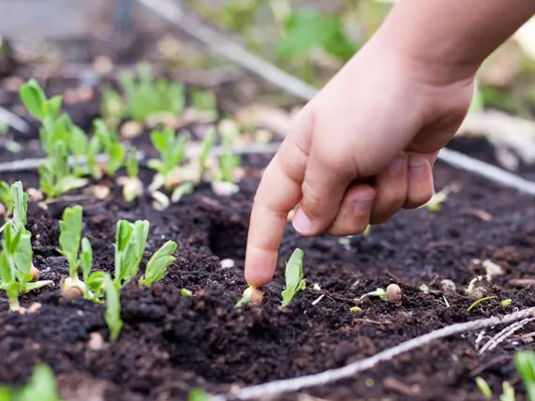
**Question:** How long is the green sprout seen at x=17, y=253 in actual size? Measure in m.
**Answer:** About 0.054 metres.

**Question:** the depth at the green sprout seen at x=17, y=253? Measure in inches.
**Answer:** About 18.0 inches.

